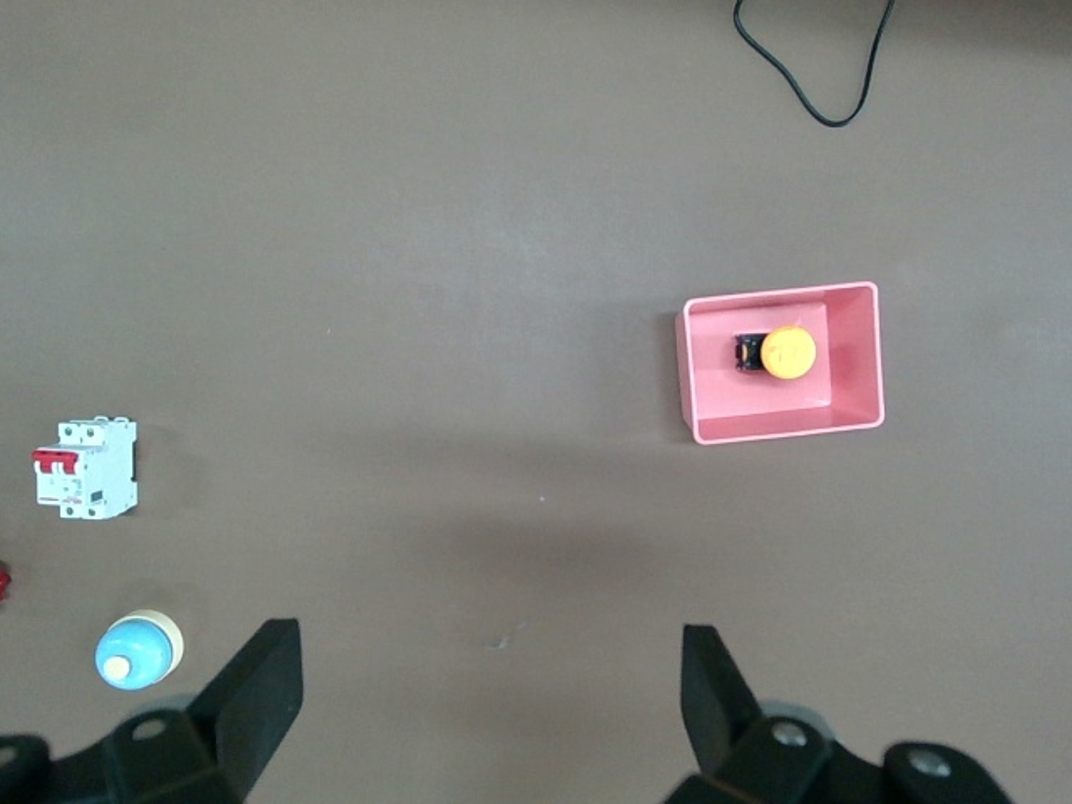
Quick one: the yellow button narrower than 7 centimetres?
yes
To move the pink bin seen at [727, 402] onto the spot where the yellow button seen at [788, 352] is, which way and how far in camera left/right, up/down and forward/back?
2.0 centimetres to the right, 3.6 centimetres up and 8.2 centimetres back
